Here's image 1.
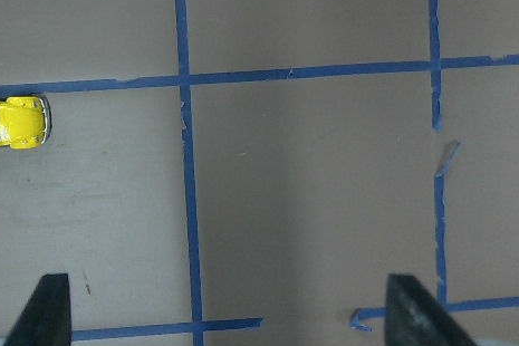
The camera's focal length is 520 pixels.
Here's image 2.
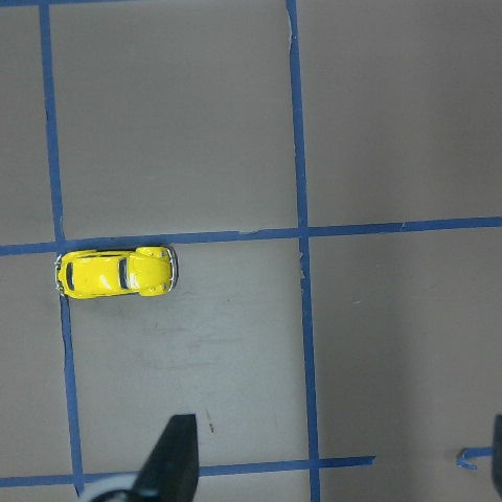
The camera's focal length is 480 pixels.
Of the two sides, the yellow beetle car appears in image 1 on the left.
